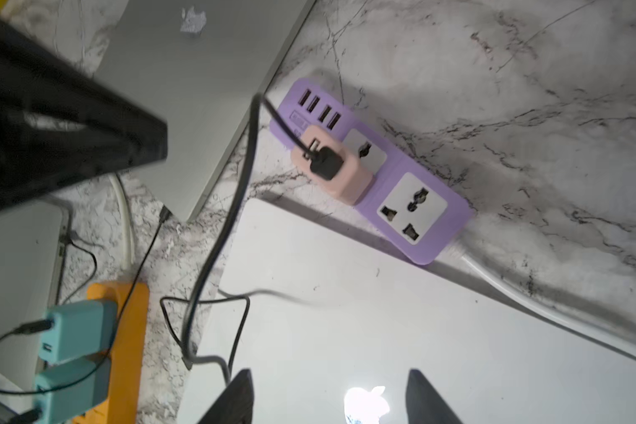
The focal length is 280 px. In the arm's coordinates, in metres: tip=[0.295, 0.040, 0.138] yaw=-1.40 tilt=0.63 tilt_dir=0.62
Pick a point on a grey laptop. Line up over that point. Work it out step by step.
Grey laptop: at (199, 71)
Going straight down, the gripper lands at: (380, 319)
Error right in the image ≈ -0.177 m
Error up in the image ≈ 0.212 m
Image right, in the arm's axes = (cos(yaw), sin(yaw)) = (cos(-1.40), sin(-1.40)) = (0.170, -0.985)
Image up, in the arm's axes = (-sin(yaw), cos(yaw)) = (0.985, 0.170)
Move = error right × image right + error up × image up = -0.177 × (0.170, -0.985) + 0.212 × (0.985, 0.170) = (0.179, 0.210) m
New position = tip + move = (0.295, 0.040) + (0.179, 0.210) = (0.474, 0.250) m
Length of the move = √(0.179² + 0.210²) = 0.276 m
Lined up before moving (within 0.02 m)? 0.276 ≥ 0.02, so no
